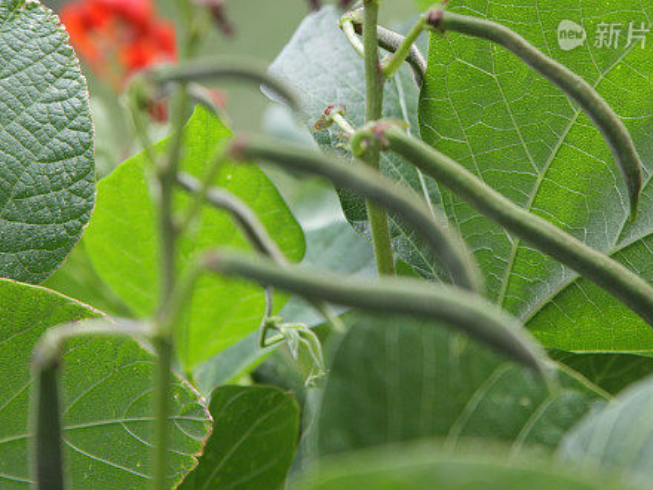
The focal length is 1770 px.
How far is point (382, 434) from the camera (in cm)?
32.9
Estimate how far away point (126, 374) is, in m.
0.396
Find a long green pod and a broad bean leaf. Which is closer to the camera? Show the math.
Long green pod: at (395, 302), depth ~ 29.6 cm
Broad bean leaf: at (435, 392), depth ~ 33.2 cm
Comparison: 29.6 < 33.2
Answer: long green pod
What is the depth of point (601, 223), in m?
0.438
